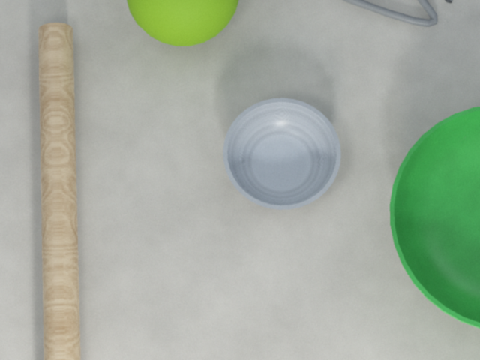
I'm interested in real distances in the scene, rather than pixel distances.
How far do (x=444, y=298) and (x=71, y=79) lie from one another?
30.5 centimetres

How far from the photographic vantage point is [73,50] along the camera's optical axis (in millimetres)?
1211

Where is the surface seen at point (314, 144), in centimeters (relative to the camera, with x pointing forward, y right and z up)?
(119.8, 5.3, 2.5)

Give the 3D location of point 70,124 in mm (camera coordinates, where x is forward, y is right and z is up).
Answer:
(1187, -120, 39)

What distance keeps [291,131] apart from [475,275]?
16.6cm

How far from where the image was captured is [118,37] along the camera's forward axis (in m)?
1.230

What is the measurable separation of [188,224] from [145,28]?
14.2 cm

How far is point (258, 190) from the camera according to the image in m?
1.186

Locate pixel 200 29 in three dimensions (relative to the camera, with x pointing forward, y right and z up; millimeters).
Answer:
(1178, -28, 105)

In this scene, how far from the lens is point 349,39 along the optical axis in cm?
123.1

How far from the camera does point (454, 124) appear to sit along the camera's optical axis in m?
1.174

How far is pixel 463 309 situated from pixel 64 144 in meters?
0.299

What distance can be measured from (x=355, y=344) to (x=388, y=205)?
10.4 cm

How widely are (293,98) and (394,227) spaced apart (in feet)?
0.442

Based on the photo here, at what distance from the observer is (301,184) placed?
119.2 centimetres

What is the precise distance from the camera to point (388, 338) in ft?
3.818

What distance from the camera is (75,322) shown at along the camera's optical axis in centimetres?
114.5

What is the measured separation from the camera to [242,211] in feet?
3.906
